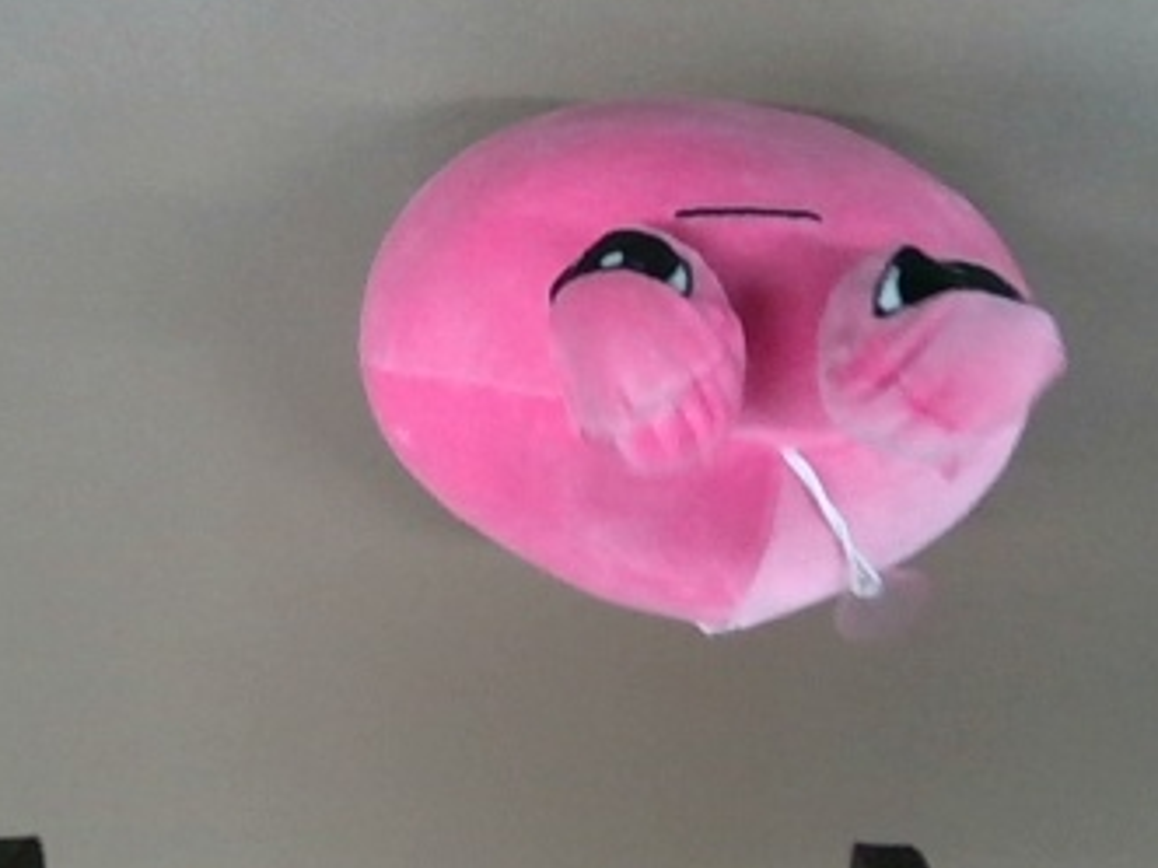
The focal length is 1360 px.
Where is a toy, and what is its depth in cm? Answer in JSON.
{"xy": [711, 358], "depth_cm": 26.7}
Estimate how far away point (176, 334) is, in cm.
45.2
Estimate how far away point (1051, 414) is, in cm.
46.6
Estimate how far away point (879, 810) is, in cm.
51.0
